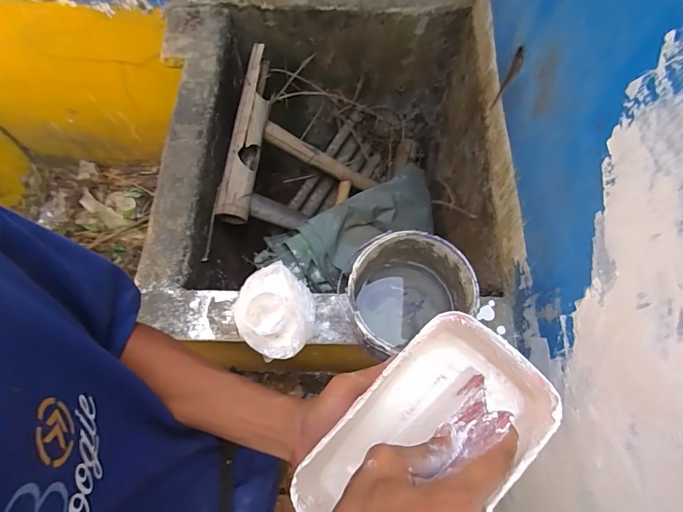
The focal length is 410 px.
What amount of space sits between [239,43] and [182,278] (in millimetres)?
754

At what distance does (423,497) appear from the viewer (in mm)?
217

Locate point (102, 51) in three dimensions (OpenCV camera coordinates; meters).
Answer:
(-0.702, -0.601, 1.220)

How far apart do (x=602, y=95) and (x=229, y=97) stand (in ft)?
2.908

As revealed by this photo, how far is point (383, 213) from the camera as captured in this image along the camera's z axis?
3.755ft

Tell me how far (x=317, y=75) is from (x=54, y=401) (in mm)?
1252

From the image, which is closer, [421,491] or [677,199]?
[421,491]

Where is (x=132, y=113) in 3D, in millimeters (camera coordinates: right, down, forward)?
(-733, -500, 1457)

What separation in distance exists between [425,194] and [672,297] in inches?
37.47

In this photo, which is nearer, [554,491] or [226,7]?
[554,491]

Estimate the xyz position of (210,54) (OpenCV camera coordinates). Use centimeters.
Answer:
(-32.6, -50.2, 103.6)

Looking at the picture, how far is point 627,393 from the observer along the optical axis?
449 millimetres

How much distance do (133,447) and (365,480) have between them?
0.200 metres

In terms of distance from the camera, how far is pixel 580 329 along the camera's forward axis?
0.542 m

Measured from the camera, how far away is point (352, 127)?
1424 mm

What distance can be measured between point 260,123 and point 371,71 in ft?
1.510

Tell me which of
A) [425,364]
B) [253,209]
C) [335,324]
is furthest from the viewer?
[253,209]

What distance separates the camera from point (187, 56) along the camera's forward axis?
1.034 metres

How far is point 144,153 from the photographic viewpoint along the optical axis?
1.699m

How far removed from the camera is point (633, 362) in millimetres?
440

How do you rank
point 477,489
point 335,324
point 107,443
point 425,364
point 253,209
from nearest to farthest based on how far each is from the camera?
point 477,489
point 107,443
point 425,364
point 335,324
point 253,209

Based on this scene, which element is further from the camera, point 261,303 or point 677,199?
point 261,303

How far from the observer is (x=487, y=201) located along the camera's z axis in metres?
0.940
